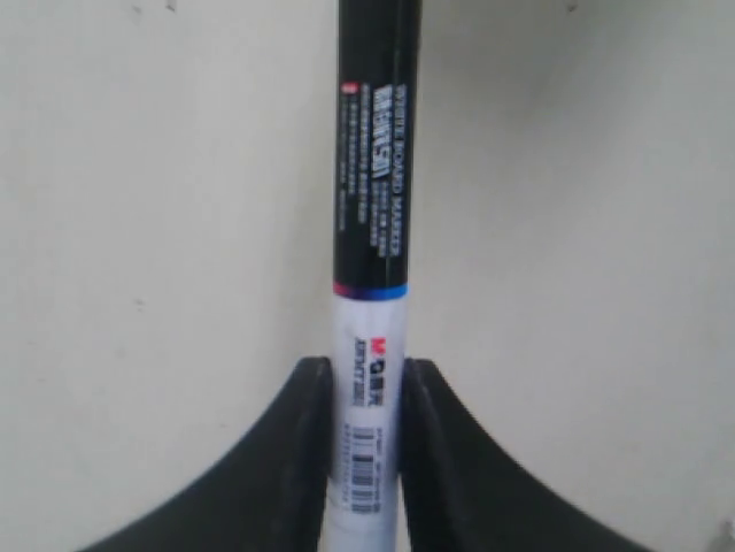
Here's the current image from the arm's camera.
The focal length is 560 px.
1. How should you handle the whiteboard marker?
Grip it firmly but gently around its barrel so that it doesn't slip or twist, and keep the cap on until it's needed.
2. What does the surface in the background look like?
Plain, pale grey-white with small dark specks
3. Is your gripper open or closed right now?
Closed around the marker
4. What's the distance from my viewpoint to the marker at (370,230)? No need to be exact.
approximately 94 millimetres
